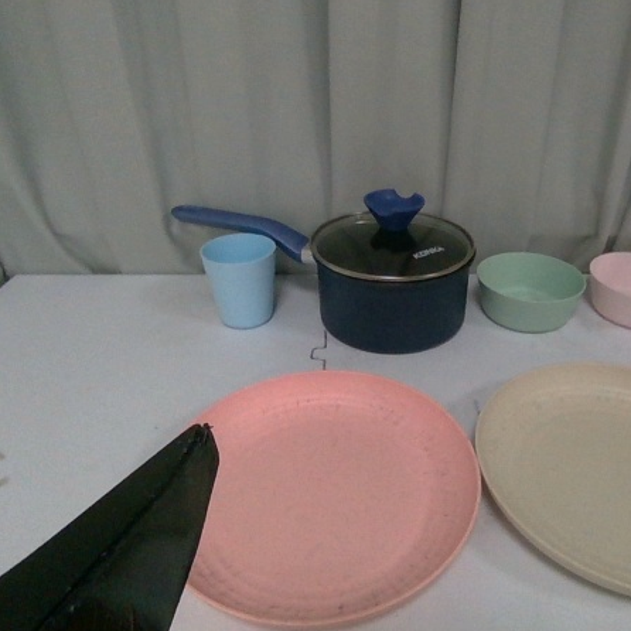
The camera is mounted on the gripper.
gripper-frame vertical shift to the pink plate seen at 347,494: Down by 10.0 inches.
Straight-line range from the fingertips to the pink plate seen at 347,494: 13.2 inches.
